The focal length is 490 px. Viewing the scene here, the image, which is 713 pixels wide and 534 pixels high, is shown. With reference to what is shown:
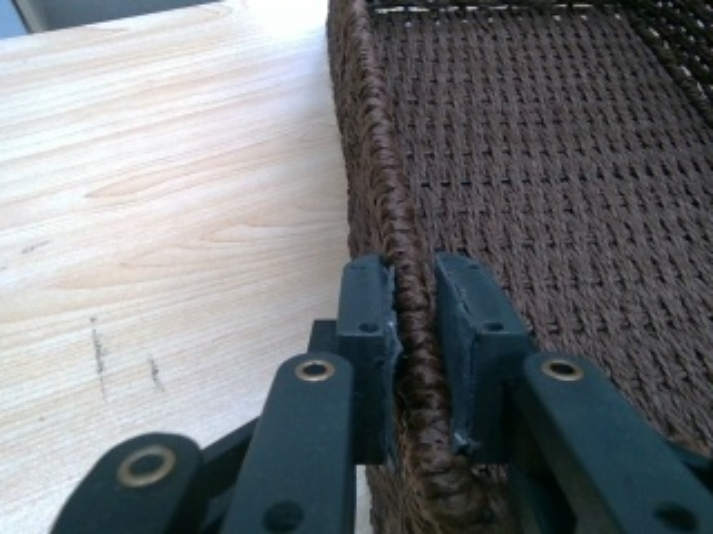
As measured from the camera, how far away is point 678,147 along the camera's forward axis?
287mm

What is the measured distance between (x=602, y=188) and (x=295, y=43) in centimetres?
24.3

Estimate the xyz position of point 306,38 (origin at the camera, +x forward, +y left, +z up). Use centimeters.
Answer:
(37.0, 3.8, 17.5)

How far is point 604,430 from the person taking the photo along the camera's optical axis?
0.195ft

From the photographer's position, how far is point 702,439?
0.621 ft

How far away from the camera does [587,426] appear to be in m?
0.060

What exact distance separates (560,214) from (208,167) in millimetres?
199

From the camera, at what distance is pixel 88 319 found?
8.74 inches

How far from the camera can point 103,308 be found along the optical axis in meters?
0.225

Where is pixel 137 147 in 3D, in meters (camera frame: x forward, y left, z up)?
(0.289, 0.131, 0.071)

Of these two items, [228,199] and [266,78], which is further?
[266,78]

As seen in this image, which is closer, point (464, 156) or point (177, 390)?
point (177, 390)

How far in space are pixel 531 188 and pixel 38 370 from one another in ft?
0.839

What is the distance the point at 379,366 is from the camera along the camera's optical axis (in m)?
0.081

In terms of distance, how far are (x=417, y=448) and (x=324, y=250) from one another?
0.577 feet

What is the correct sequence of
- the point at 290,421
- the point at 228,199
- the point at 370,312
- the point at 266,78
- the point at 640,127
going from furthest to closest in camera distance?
1. the point at 266,78
2. the point at 640,127
3. the point at 228,199
4. the point at 370,312
5. the point at 290,421

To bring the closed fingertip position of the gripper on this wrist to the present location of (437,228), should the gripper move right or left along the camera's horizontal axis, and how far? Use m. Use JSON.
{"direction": "right", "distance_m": 0.031}

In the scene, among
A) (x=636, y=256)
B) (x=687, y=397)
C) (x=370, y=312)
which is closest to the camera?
(x=370, y=312)

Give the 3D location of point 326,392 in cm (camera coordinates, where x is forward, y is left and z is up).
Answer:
(6.8, 0.4, -1.8)

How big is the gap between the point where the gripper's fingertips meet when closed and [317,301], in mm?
124

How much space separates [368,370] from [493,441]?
24 mm

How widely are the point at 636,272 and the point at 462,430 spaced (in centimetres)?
19.7

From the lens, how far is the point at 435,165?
0.273m

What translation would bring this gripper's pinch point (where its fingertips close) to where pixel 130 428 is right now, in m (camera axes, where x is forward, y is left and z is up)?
(0.081, 0.102, -0.057)

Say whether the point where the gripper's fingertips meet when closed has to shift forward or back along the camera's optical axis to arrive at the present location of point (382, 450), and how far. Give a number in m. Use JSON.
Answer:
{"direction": "back", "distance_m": 0.029}

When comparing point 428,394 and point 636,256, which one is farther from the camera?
point 636,256

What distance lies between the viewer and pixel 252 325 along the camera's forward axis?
0.224 m
